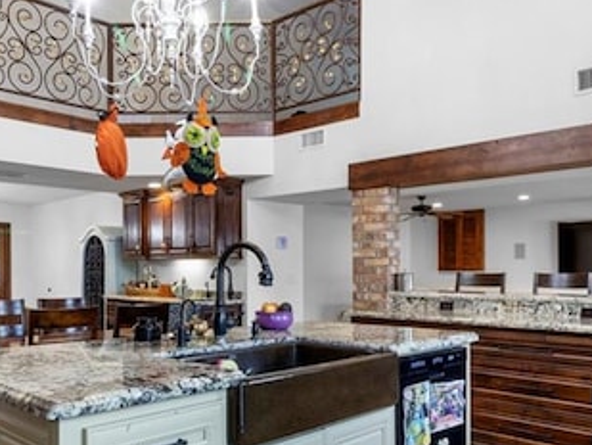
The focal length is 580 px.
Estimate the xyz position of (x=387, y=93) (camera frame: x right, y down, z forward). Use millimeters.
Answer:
(763, -1107, 5226)

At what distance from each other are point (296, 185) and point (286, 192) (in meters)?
0.15

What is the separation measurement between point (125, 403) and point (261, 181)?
468 cm

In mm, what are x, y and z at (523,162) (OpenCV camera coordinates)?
(1609, -425, 4469)

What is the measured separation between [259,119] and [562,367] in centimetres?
391

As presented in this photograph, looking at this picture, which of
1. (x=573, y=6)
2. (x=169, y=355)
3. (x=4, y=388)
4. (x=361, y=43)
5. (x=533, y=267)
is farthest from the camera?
(x=533, y=267)

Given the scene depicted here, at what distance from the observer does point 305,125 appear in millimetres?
5815

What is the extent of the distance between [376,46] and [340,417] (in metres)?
3.82

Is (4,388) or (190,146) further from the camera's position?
(190,146)

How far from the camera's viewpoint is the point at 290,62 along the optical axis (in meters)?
6.31

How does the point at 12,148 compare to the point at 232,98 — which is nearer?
the point at 12,148

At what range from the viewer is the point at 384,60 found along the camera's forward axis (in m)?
5.25

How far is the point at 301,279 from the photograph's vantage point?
6.80 metres

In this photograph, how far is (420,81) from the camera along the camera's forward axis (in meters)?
5.03

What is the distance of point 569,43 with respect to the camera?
4330 millimetres

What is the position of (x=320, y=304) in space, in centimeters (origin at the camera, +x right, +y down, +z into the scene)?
(27, 99, 710)

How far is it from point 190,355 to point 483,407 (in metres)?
2.61

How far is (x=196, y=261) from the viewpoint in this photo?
24.4ft

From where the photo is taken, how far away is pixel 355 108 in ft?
17.9

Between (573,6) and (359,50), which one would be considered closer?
(573,6)

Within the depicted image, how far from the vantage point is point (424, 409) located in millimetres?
2837

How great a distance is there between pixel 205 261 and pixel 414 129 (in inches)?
131

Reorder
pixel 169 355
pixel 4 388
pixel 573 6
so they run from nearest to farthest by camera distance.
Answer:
pixel 4 388
pixel 169 355
pixel 573 6
